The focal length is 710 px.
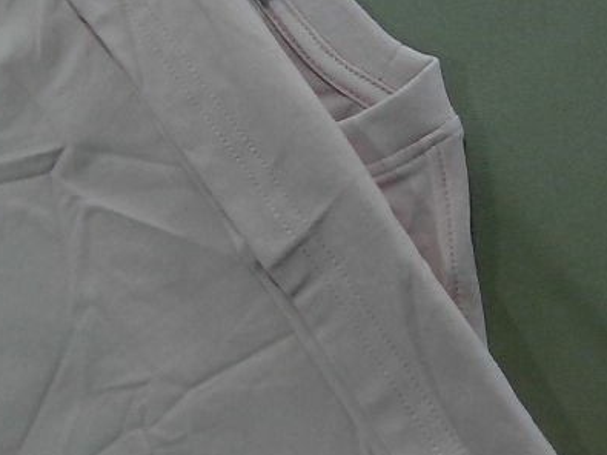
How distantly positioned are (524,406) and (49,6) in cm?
19.8

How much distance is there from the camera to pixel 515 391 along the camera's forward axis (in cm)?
21.0

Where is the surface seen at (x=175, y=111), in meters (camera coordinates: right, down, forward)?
(-0.040, -0.037, 0.227)

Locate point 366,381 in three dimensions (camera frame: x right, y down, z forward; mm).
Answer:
(19, 46, 214)

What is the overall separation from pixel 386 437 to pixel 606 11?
143mm

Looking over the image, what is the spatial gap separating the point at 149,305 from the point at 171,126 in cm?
5.7

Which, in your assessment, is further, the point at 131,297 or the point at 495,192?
the point at 131,297

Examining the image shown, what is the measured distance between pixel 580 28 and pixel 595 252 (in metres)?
0.07

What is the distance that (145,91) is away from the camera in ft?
0.75

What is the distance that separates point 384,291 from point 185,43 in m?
0.10

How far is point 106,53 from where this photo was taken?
0.23 meters

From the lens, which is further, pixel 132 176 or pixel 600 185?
pixel 132 176

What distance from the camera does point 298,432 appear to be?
22.0 cm

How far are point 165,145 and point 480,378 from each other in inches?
4.74

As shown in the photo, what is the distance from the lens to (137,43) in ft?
0.76

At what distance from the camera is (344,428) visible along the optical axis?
0.22 meters

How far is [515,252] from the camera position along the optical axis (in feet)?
0.69

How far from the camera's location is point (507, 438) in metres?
0.20

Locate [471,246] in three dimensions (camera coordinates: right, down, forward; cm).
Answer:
(5.0, 0.6, 21.1)

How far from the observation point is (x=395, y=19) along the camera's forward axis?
217 millimetres
